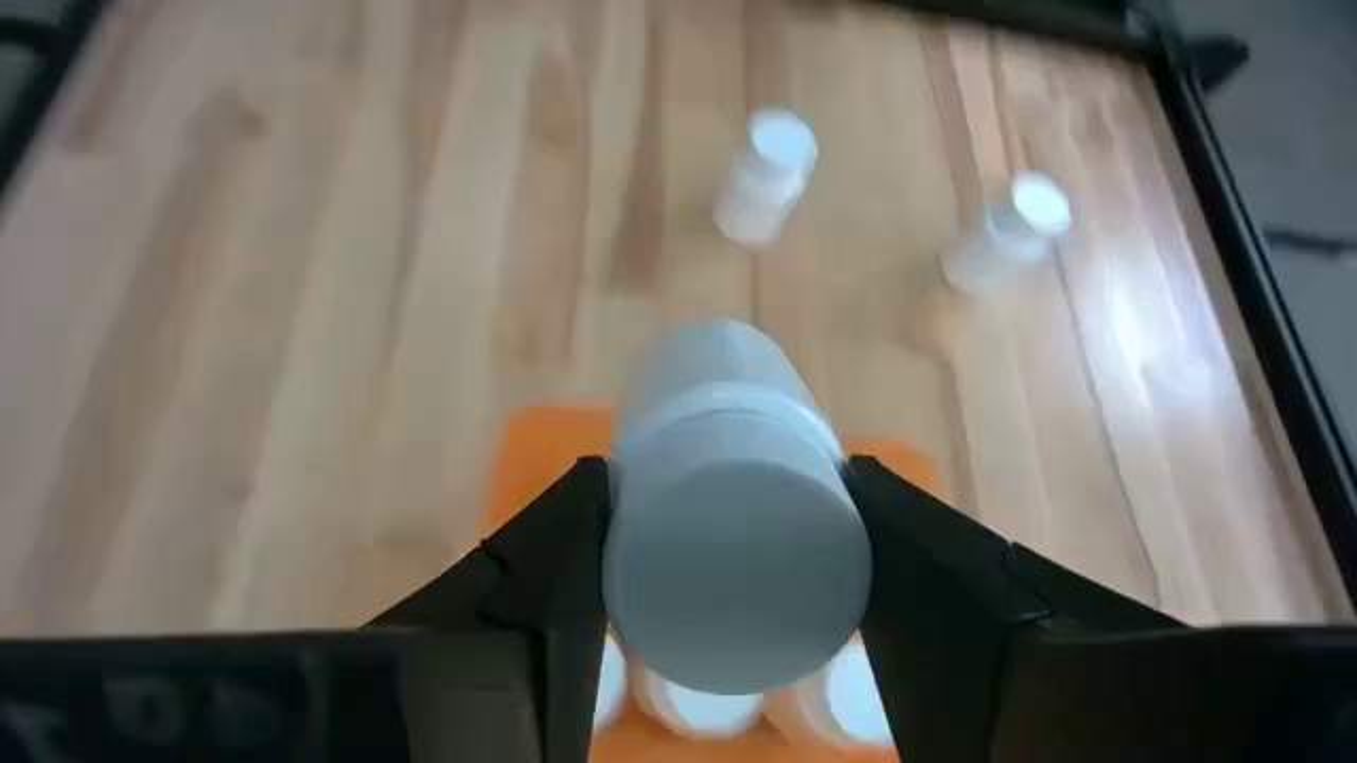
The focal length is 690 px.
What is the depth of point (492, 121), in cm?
40.8
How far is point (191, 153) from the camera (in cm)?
36.1
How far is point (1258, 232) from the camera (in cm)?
48.2
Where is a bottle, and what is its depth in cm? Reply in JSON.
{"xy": [1025, 221], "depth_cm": 36.8}
